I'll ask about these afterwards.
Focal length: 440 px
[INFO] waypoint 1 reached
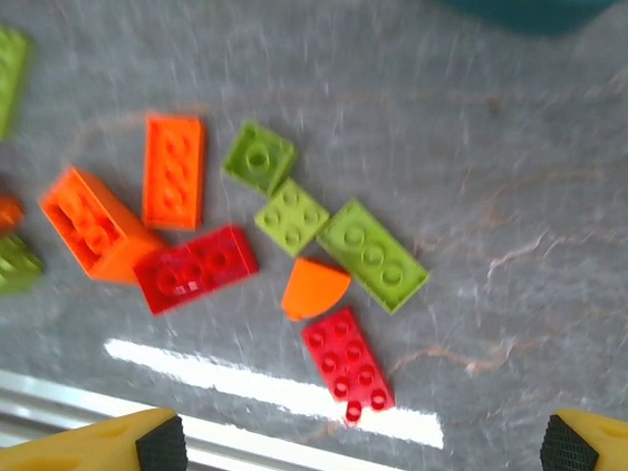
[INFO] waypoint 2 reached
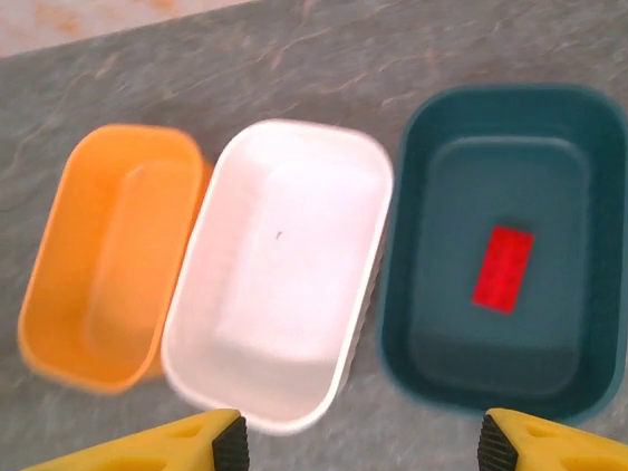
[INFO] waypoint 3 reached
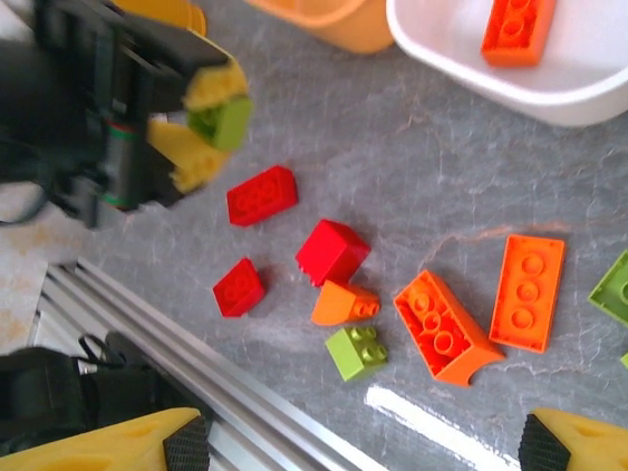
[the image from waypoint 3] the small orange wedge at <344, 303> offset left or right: left 1.2 cm
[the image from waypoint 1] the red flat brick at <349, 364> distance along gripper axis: 13.6 cm
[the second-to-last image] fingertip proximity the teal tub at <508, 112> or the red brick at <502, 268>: the red brick
